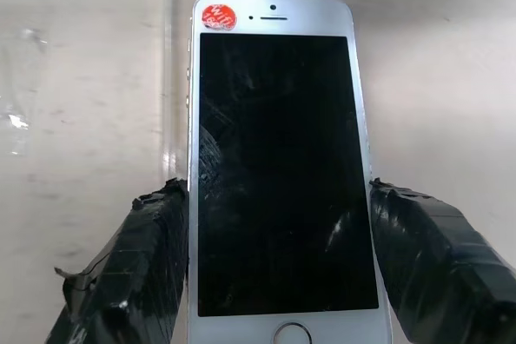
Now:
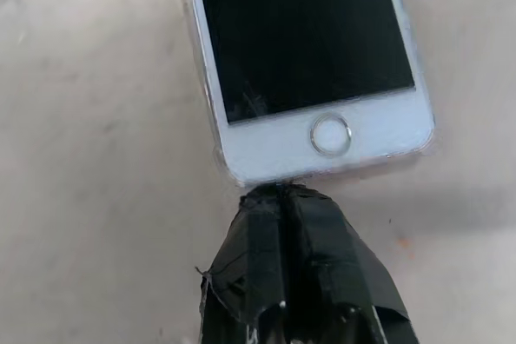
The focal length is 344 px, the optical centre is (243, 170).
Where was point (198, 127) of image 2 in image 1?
hidden
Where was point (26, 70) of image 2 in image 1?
[10, 192]
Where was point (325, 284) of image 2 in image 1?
on the gripper
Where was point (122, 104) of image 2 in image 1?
[94, 246]
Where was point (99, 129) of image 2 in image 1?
[64, 266]
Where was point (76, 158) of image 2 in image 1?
[32, 290]
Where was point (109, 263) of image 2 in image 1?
out of view
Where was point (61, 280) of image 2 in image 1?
out of view
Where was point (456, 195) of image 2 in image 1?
out of view
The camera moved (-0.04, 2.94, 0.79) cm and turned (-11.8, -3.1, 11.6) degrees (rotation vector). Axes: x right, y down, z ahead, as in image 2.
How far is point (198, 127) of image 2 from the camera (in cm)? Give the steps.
Same point in image 1: hidden, so can't triangulate
Depth by eye ≈ 10.2 cm
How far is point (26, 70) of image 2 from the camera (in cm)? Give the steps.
Same point in image 1: (10, 192)
Lens distortion: small
Corrected for the turn = (10, 192) rotated by (11.8, 3.1, -11.6) degrees = (39, 165)
Disparity in y = 165 − 70 = 95 px
Pixels from centre = 165 − 170 = -5 px
Depth = (focal length × move down − pixels from centre × move ahead) / disparity = (344 × 2.94 − (-5) × 0.79) / 95 = (1011.36 − (-3.95)) / 95 = 1015.31 / 95 = 10.7 cm
